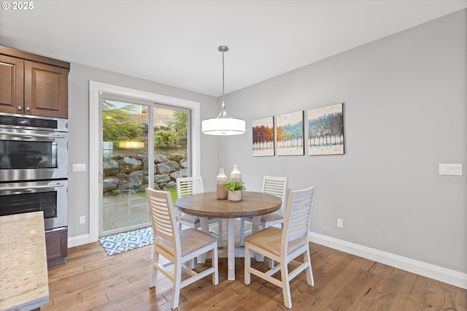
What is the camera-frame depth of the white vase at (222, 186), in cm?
251.2
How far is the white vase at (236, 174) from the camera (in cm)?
244.9
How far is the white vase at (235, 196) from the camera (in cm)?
240.0
